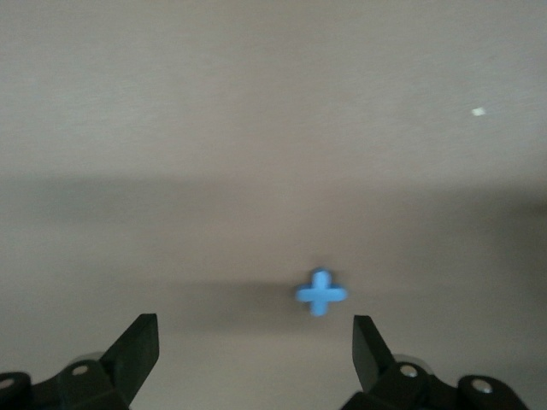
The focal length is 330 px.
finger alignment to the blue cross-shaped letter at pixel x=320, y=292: right: 1.5 inches, up: 0.2 inches
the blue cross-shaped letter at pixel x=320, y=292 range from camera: 8.3 inches
